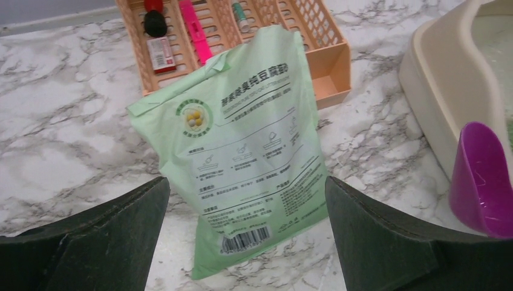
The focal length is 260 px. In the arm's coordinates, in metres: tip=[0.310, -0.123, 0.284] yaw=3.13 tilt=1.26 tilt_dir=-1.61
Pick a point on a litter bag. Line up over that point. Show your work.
Litter bag: at (227, 123)
Going straight down, the gripper lands at: (239, 220)
Offset right in the image ≈ -0.019 m
Offset up in the image ≈ 0.119 m
Image right, in the arm's axes = (cos(yaw), sin(yaw)) = (cos(3.13), sin(3.13)) = (-1.000, 0.012)
Image up, in the arm's axes = (-sin(yaw), cos(yaw)) = (-0.012, -1.000)
Move = offset right * image right + offset up * image up = -0.019 * (-1.000, 0.012) + 0.119 * (-0.012, -1.000) = (0.018, -0.119) m
Goal = tip + move = (0.310, -0.123) + (0.018, -0.119) = (0.328, -0.242) m
Length of the move = sqrt(0.018^2 + (-0.119)^2) = 0.120 m
Lined up before moving (within 0.02 m)? 0.120 >= 0.02, so no
